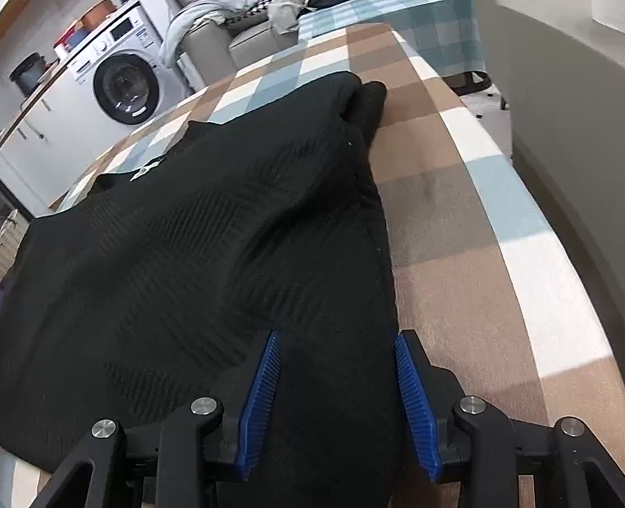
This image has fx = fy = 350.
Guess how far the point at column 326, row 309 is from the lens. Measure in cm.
14.2 centimeters
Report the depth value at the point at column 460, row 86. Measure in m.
1.057 meters
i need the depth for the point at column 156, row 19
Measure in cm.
164.5 centimeters
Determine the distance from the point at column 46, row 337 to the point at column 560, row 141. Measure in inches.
19.7 inches
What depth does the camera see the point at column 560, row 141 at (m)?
0.234 meters
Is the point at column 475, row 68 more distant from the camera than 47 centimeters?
yep
